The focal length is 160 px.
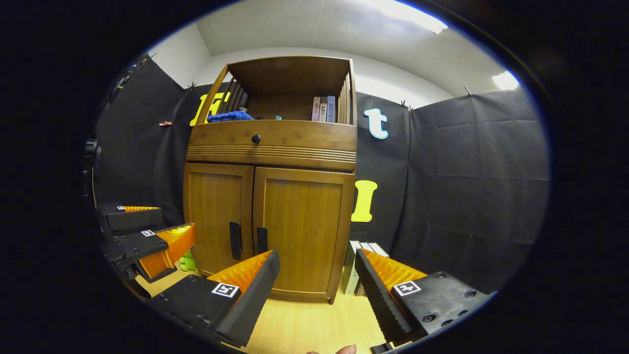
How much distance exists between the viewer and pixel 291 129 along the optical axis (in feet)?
1.397

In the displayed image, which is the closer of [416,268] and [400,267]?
[400,267]

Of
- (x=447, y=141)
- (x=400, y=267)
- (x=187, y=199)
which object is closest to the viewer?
(x=400, y=267)

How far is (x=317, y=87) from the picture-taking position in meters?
0.739

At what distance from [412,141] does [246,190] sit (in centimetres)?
124.1

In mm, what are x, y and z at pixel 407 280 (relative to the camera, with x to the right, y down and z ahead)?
(62, 76, 72)

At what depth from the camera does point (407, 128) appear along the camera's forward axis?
43.20 inches

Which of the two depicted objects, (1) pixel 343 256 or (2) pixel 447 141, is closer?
(1) pixel 343 256

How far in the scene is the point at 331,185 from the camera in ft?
1.356

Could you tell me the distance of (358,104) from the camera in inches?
41.45

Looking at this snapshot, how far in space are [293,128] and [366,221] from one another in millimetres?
873

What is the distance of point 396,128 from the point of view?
3.555 ft

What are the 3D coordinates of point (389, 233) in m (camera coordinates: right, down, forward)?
(0.570, 0.458, 1.050)

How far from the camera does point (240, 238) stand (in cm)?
38.2

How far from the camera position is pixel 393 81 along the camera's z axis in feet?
3.730

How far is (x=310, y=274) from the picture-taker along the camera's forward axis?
414mm

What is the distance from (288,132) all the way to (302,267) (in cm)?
45.6

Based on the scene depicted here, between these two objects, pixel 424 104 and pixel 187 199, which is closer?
pixel 187 199

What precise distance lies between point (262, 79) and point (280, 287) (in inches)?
41.98

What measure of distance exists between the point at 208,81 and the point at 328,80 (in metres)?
1.040

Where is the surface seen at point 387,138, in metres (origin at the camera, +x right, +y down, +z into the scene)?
(0.547, -0.360, 1.063)

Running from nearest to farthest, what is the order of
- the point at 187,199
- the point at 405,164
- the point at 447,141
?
1. the point at 187,199
2. the point at 447,141
3. the point at 405,164

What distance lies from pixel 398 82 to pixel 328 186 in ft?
5.224
